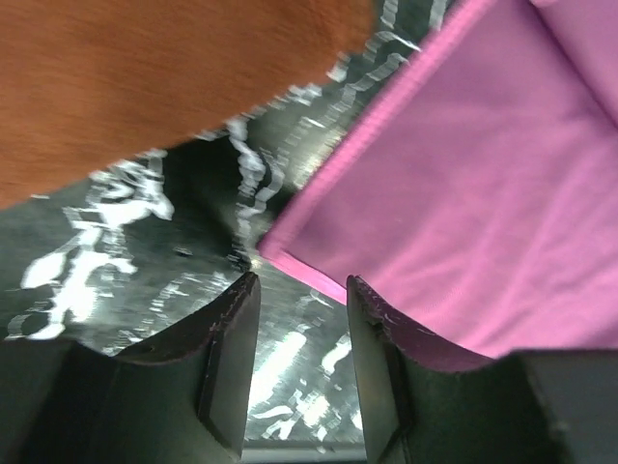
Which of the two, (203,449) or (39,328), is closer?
(203,449)

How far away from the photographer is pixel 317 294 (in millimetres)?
175

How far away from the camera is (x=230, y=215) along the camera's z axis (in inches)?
5.29

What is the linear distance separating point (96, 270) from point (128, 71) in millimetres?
76

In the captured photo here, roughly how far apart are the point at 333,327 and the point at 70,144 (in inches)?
5.72

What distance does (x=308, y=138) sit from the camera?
12.9 centimetres

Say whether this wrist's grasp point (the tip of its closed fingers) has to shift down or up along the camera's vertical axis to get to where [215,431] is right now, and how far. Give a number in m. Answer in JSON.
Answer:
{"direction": "down", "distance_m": 0.023}

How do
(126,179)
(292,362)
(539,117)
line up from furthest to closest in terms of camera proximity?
1. (292,362)
2. (539,117)
3. (126,179)

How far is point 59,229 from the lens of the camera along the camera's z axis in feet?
0.376

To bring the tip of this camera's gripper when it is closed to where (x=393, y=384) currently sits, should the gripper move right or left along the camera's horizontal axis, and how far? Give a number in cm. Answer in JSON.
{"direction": "right", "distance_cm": 1.9}

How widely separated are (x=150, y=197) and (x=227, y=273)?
0.043 m

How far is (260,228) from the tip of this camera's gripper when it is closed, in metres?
0.029

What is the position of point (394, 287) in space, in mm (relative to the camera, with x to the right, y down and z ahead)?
(43, 27, 194)

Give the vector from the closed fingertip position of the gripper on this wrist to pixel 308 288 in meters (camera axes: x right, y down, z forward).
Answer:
(0.001, 0.005, 0.022)

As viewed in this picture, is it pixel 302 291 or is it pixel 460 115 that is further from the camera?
pixel 302 291

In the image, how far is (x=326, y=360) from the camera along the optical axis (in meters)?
0.209

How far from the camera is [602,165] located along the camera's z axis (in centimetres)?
20.4

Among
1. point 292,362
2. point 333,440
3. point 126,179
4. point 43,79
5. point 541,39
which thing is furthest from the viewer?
point 333,440

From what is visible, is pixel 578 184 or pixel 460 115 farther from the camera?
pixel 578 184

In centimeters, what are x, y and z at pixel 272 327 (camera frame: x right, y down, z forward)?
(-1.8, 4.3, 17.6)

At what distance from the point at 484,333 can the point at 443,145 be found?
167 mm

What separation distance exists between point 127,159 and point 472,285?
0.648ft

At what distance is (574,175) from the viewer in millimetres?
200

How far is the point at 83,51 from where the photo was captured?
7.3 centimetres

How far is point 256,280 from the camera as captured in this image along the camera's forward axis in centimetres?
13.9

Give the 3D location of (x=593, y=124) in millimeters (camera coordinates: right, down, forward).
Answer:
(138, -54, 182)

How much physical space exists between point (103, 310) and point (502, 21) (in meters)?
0.177
